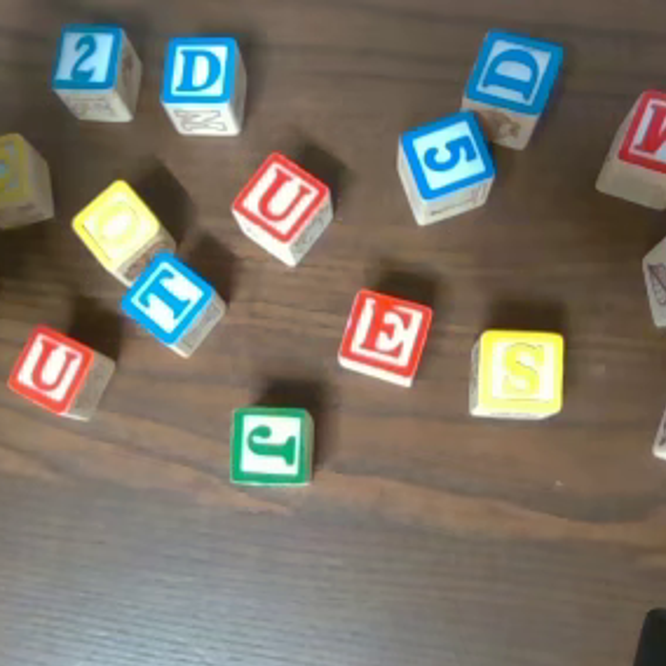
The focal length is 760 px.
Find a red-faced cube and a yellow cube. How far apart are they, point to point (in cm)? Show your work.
Red-faced cube: at (388, 324), depth: about 29.7 cm
Yellow cube: at (519, 355), depth: about 28.6 cm
Offset across the image: about 4.9 cm
Depth offset = 29.7 - 28.6 = 1.1 cm
Straight-line distance = sqrt(offset across the image^2 + depth offset^2) = sqrt(4.9^2 + 1.1^2) = 5.0 cm
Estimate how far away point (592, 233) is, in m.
0.314
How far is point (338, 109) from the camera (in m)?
0.340
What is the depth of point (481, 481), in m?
0.314
